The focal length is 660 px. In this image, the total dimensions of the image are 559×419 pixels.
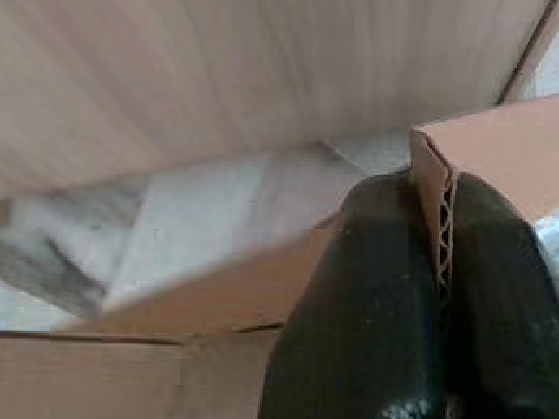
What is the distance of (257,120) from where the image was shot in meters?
0.63

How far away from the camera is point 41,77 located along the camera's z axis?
1.545 feet

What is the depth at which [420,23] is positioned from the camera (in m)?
0.48

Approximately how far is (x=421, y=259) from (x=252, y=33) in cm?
41.0

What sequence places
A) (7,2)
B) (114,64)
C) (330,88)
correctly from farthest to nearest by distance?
(330,88), (114,64), (7,2)

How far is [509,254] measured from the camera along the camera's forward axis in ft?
0.22

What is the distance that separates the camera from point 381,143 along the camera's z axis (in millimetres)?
738

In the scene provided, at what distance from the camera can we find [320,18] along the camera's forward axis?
454 mm

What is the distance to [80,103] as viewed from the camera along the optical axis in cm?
52.2

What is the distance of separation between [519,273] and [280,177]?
68.6cm

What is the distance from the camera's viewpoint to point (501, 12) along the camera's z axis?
48.3 cm

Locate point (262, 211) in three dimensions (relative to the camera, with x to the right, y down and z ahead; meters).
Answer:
(-0.017, 0.001, 0.745)

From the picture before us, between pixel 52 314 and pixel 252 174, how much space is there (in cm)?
25.8

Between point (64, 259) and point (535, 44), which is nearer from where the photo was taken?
point (535, 44)

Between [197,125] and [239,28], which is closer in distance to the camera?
[239,28]

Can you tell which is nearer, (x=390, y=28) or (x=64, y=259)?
(x=390, y=28)

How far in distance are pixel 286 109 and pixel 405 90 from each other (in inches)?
4.49

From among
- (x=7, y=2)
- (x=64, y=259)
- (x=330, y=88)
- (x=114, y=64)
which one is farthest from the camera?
(x=64, y=259)

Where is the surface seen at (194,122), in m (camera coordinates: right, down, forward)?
(-0.075, -0.078, 0.598)

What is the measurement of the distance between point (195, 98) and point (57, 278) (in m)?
0.32

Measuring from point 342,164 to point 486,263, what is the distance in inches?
26.68

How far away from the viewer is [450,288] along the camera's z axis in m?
0.07

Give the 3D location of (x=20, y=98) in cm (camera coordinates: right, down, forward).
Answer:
(-18.4, -8.1, 49.4)
